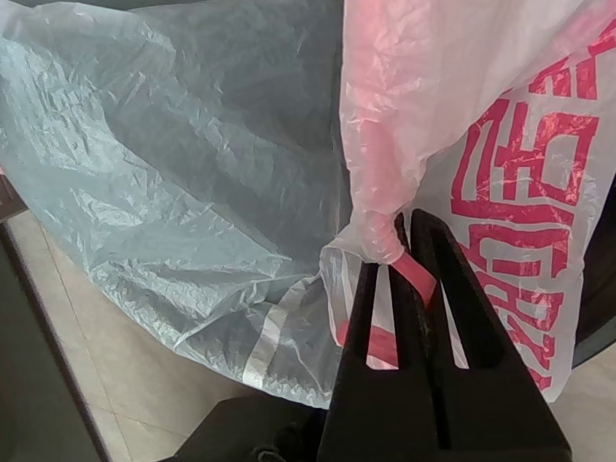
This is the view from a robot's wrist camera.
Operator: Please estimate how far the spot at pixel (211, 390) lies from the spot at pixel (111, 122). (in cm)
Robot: 61.9 centimeters
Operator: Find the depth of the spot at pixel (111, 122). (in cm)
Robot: 17.7 centimeters
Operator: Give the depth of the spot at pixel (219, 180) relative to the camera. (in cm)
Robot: 19.0 centimeters
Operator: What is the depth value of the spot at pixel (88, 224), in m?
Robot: 0.196 meters
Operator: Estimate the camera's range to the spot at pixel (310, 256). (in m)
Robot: 0.204 meters
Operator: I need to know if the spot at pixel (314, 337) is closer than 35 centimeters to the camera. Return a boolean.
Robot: True
